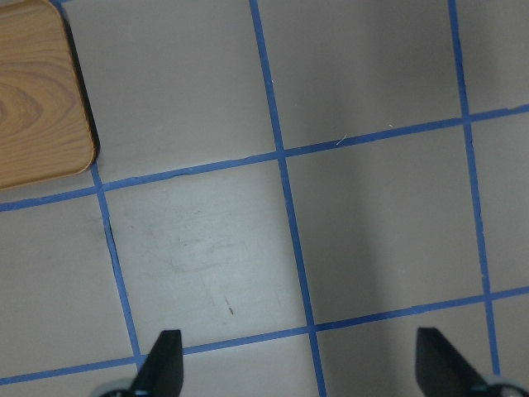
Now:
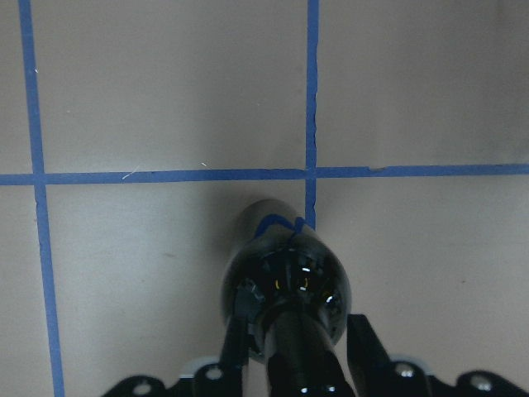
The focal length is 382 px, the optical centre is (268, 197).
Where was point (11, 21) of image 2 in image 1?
[254, 51]
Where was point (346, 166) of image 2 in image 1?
[491, 110]
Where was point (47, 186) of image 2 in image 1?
[286, 158]
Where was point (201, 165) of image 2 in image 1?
[388, 126]
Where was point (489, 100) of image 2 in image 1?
out of view
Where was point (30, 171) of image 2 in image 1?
[275, 149]
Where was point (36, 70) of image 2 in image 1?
[272, 81]
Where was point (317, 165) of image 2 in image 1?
[470, 113]
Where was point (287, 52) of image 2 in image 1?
[439, 38]
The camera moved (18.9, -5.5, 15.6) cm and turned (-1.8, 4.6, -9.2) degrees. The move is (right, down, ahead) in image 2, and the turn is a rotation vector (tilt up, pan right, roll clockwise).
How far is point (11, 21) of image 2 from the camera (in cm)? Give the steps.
Same point in image 1: (254, 51)
Lens distortion: small
With the camera's turn undone = (254, 51) rotated by (1.8, -4.6, 9.2) degrees = (248, 34)
Disparity in x = 248 - 11 = 237 px
Pixels from centre = 248 - 268 = -20 px
Depth = (focal length × move right - pixels from centre × move ahead) / disparity = (382 × 18.9 - (-20) × 15.6) / 237 = (7219.8 - (-312)) / 237 = 7531.8 / 237 = 31.8 cm
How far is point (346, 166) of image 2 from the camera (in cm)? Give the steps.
Same point in image 1: (491, 110)
Lens distortion: small
With the camera's turn undone = (491, 110) rotated by (1.8, -4.6, 9.2) degrees = (464, 135)
Disparity in x = 464 - 346 = 118 px
Pixels from centre = 464 - 268 = 196 px
Depth = (focal length × move right - pixels from centre × move ahead) / disparity = (382 × 18.9 - 196 × 15.6) / 118 = (7219.8 - 3057.6) / 118 = 4162.2 / 118 = 35.3 cm
